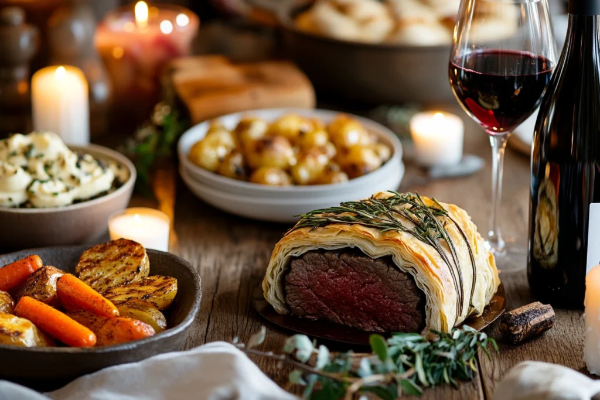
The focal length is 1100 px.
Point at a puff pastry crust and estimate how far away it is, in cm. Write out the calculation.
Location: (409, 256)
Edges: (275, 248), (496, 271)
Apparent span = √((496 - 275)² + (271 - 248)²) = 222 px
Physical span ≈ 14.9 cm
Distance from the camera = focal length · physical span / apparent span = 1100 · 14.9 / 222 = 73.8 cm
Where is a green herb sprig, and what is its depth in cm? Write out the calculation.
Location: (401, 221)
Edges: (300, 215), (473, 256)
Apparent span = √((473 - 300)² + (256 - 215)²) = 178 px
Physical span ≈ 12.2 cm
Distance from the camera = focal length · physical span / apparent span = 1100 · 12.2 / 178 = 75.4 cm
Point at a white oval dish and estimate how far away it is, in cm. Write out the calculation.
Location: (290, 191)
Edges: (179, 157), (400, 163)
Apparent span = √((400 - 179)² + (163 - 157)²) = 221 px
Physical span ≈ 19.3 cm
Distance from the camera = focal length · physical span / apparent span = 1100 · 19.3 / 221 = 96.1 cm
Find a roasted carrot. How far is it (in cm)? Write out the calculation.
Location: (55, 323)
Edges: (17, 303), (94, 344)
Apparent span = √((94 - 17)² + (344 - 303)²) = 87 px
Physical span ≈ 5.5 cm
Distance from the camera = focal length · physical span / apparent span = 1100 · 5.5 / 87 = 69.5 cm
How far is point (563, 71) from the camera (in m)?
0.784
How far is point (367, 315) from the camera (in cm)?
75.2
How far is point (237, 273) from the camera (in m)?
0.868
